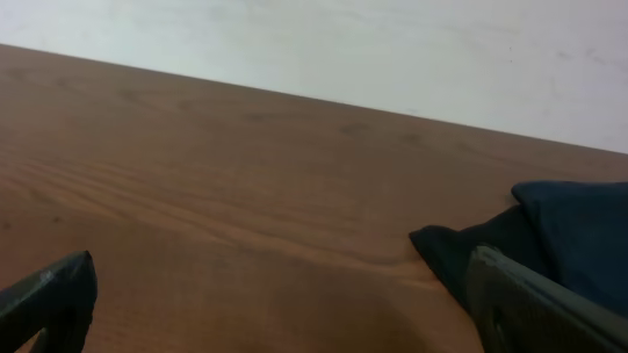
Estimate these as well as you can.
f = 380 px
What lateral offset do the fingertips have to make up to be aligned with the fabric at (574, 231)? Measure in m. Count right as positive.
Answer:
+0.276
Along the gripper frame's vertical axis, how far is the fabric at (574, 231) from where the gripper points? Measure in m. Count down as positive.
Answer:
+0.150
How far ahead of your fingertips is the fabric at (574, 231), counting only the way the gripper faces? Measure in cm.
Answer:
21.3
